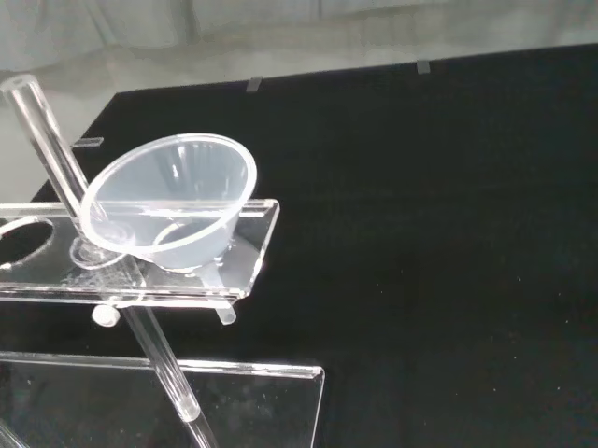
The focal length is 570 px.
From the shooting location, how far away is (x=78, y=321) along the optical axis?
1.786ft

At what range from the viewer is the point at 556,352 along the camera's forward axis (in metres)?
0.438

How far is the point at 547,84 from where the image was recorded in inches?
29.36

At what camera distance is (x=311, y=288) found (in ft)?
1.733

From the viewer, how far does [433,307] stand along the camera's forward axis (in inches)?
19.26

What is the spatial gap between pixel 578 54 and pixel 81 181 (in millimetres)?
729

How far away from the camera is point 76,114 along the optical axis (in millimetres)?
1197

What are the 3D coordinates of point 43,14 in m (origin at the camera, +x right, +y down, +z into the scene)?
(-0.458, -0.375, 1.023)

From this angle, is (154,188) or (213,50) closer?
(154,188)

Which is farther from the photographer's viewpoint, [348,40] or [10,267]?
[348,40]

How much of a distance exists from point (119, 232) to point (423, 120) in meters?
0.509

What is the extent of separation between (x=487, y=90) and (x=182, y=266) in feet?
1.940

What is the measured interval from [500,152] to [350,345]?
0.311m

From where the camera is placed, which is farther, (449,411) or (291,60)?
(291,60)

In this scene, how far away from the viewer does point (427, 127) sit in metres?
0.711

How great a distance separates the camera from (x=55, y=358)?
513 millimetres

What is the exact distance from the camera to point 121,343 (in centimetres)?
51.4

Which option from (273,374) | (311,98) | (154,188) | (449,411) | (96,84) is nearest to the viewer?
(154,188)

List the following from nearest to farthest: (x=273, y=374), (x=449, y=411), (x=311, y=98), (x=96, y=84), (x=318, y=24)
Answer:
(x=449, y=411), (x=273, y=374), (x=311, y=98), (x=318, y=24), (x=96, y=84)

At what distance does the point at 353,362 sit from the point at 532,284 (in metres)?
0.170

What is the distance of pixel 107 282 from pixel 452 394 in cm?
26.4

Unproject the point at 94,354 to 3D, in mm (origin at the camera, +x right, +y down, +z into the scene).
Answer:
(-183, 115, 510)

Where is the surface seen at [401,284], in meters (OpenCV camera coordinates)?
(0.090, 0.054, 0.516)
